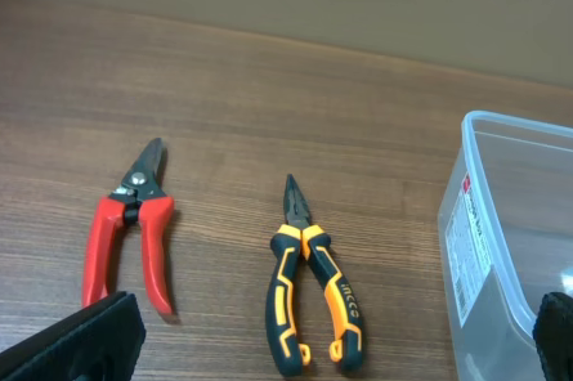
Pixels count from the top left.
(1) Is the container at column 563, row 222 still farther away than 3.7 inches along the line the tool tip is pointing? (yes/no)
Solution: Yes
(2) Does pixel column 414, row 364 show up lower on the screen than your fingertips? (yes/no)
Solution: Yes
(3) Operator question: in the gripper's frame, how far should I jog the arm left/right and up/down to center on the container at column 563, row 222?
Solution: 7.4 inches right, then 5.0 inches down
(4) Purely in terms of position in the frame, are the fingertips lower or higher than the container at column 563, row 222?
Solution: Lower
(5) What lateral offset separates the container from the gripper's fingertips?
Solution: 7.4 inches right
